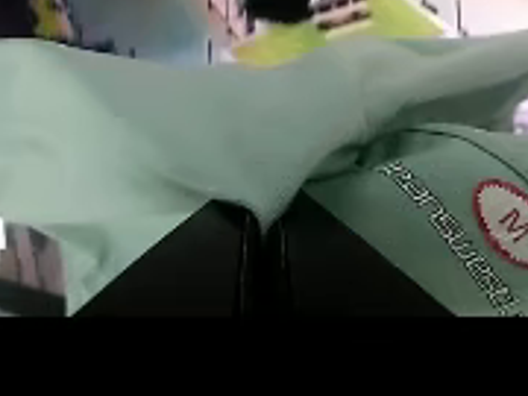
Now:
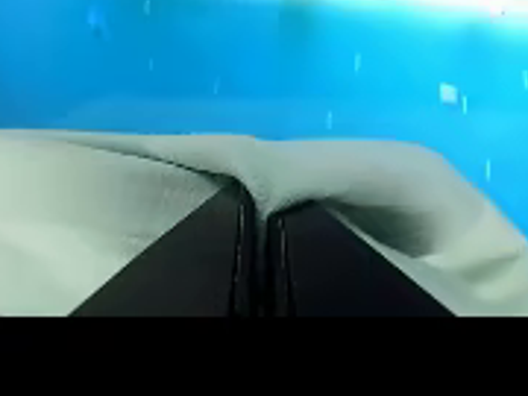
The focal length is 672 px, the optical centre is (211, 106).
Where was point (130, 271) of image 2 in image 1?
on the gripper
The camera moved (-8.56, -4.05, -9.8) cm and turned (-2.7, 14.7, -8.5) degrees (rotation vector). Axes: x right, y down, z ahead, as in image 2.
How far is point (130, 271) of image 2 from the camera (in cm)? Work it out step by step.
In image 1: it moves with the camera, so can't triangulate
Depth ≈ 11.7 cm
